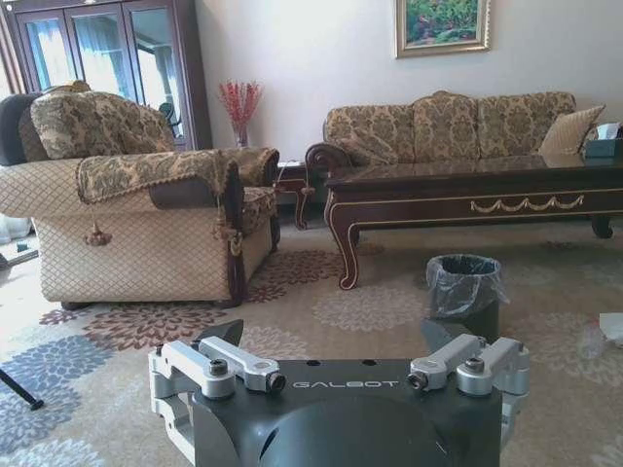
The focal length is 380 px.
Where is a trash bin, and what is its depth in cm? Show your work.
Pixel: (465, 286)
Endpoints: (427, 283), (498, 303)
Size in the image = sqrt((498 - 427)^2 + (303 - 283)^2) = 74 px
True size ≈ 21.6 cm
Depth = focal length * true size / size in the image = 380 * 21.6 / 74 = 110.9 cm
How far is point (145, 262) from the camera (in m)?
1.612
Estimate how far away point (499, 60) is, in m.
3.323
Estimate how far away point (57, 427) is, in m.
0.986
